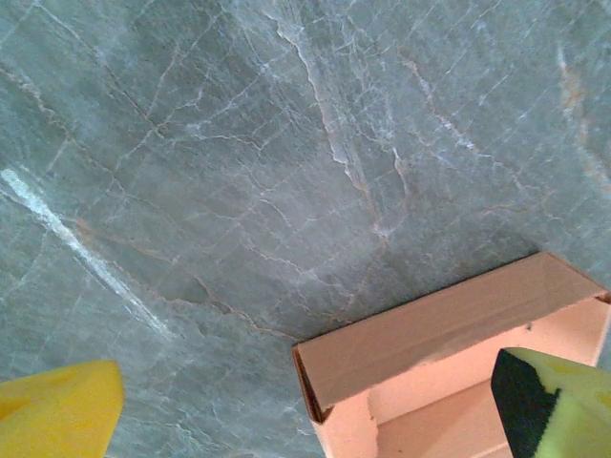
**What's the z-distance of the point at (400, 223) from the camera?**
About 6.8 in from the camera.

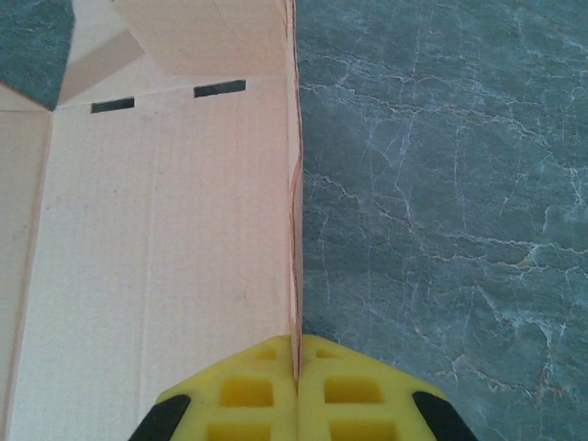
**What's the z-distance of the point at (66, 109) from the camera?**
About 6.1 in from the camera.

